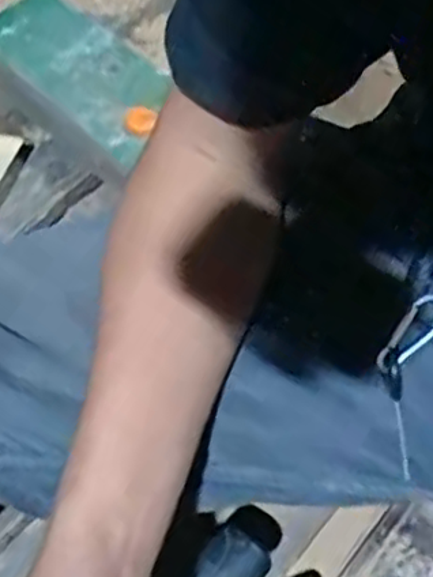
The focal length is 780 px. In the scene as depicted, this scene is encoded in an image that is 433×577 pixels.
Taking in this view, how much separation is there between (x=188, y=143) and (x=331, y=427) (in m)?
0.17

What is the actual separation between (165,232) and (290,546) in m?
0.27

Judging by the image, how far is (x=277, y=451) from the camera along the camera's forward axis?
1.379ft

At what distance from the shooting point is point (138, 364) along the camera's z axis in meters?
0.36

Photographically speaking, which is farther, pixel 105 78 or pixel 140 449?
pixel 105 78

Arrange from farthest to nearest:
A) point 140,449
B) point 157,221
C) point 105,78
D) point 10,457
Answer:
1. point 105,78
2. point 10,457
3. point 157,221
4. point 140,449

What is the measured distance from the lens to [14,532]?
565 mm

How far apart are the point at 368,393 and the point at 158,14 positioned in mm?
609

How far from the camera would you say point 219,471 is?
431mm

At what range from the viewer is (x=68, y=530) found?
1.067 ft

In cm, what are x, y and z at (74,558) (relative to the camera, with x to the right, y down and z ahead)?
(-5.6, 10.7, 31.8)

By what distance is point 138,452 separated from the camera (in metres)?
0.35

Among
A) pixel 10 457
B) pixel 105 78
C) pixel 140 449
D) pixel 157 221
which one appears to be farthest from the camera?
pixel 105 78

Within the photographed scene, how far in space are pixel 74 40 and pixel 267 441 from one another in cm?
48.9

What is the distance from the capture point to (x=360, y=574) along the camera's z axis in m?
0.53

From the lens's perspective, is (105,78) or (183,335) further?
(105,78)

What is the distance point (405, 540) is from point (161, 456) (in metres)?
0.26

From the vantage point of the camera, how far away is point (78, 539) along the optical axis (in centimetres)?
32.2

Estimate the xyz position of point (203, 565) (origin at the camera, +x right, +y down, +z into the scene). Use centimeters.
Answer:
(-0.7, 16.0, 46.3)

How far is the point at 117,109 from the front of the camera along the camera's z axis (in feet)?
2.25

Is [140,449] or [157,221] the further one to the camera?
[157,221]

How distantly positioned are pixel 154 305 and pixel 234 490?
0.13m

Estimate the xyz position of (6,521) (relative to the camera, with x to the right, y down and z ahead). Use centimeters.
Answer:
(-14.9, 16.5, 56.8)
